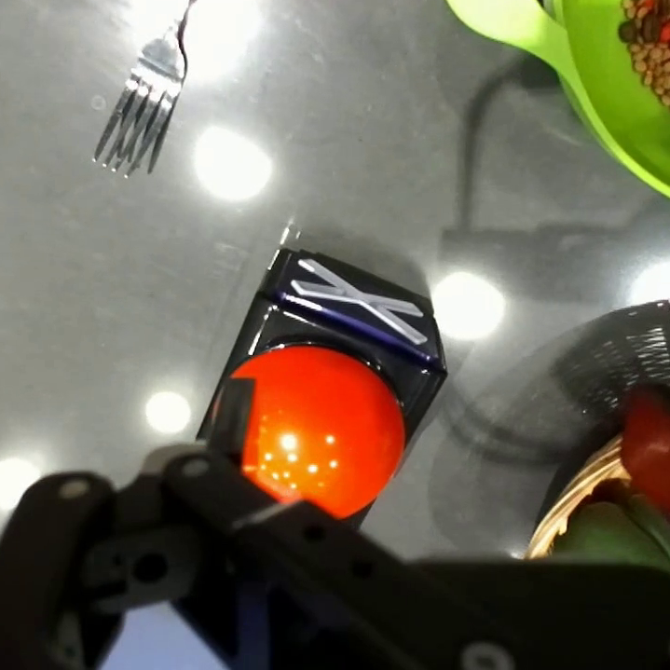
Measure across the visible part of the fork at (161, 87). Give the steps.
True size ≈ 2.7 cm
Opposite edges: (130, 73), (179, 96)
Size in pixels = √((179 - 130)² + (96 - 73)²) = 54 px
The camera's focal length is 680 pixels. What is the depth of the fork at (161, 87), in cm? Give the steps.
Distance from the camera = focal length · true size / size in pixels = 680 · 2.7 / 54 = 34.0 cm
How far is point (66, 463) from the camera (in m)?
0.441
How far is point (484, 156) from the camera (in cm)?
34.4
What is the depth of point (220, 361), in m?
0.402
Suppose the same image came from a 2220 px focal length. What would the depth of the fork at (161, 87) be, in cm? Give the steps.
Distance from the camera = focal length · true size / size in pixels = 2220 · 2.7 / 54 = 111.0 cm
